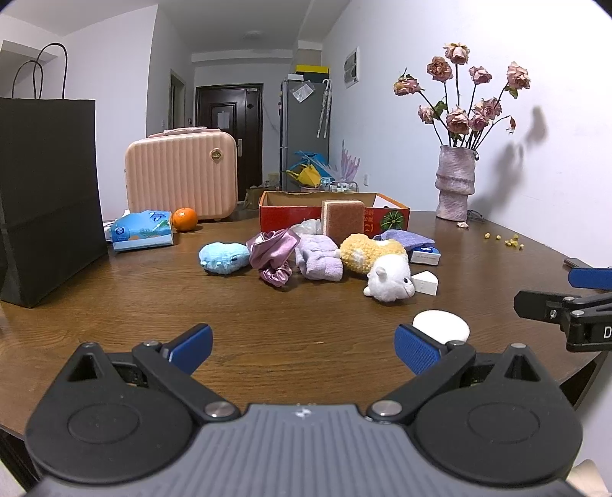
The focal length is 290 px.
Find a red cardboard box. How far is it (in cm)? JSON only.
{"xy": [281, 209], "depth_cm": 57.7}
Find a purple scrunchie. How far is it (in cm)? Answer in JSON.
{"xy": [271, 249], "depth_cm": 38.6}
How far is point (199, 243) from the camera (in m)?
0.571
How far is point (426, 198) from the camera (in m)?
1.370
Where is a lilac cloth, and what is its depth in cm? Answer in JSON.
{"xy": [317, 254], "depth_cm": 41.7}
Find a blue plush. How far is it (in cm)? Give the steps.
Location: (220, 257)
Endpoints: (223, 274), (224, 243)
Size in the image = sqrt((224 - 223)**2 + (274 - 243)**2) = 31 px
Real size ~ 4.9 cm
Distance = focal length * real size / size in the image = 290 * 4.9 / 31 = 45.8 cm
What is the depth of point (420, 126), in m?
1.330
